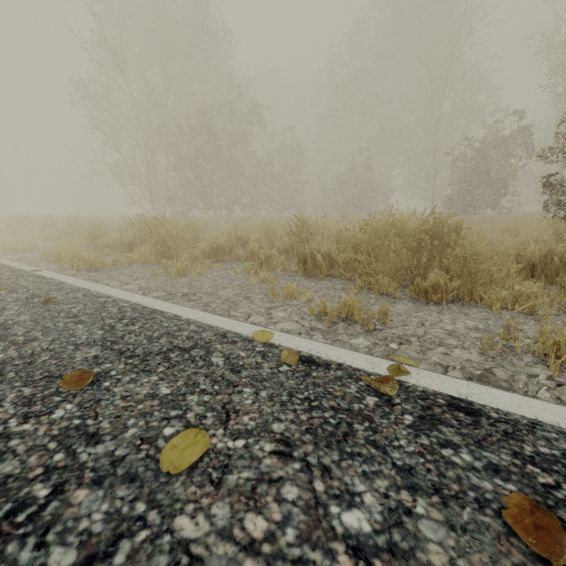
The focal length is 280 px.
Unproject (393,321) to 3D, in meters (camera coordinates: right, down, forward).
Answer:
(0.83, 0.29, 2.11)

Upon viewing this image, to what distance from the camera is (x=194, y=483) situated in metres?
0.65

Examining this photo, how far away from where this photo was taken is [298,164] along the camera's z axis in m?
20.4

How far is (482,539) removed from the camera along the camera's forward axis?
55 centimetres

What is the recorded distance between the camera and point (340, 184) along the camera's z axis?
18688 mm

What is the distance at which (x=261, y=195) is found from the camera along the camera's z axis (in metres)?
18.7

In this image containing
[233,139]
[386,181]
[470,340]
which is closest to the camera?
[470,340]

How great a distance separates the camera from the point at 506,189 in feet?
44.0

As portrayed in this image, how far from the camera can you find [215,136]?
1509 cm

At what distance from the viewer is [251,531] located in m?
0.55

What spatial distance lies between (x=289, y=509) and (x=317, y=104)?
30607mm

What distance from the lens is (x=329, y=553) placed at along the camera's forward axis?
0.52m

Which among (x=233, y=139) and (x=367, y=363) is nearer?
(x=367, y=363)

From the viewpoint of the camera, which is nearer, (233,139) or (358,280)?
(358,280)

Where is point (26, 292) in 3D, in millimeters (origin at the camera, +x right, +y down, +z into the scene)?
(-2080, 75, 2299)

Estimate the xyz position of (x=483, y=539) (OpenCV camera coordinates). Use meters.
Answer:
(0.39, 0.49, 0.55)

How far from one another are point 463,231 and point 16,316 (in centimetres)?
560

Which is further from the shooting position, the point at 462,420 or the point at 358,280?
the point at 358,280

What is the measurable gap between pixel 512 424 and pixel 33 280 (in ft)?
12.0

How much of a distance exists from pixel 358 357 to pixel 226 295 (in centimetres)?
175

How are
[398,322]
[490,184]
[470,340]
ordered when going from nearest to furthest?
[470,340], [398,322], [490,184]

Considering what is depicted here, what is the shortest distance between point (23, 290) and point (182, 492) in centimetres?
262

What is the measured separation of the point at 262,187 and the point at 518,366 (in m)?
18.6
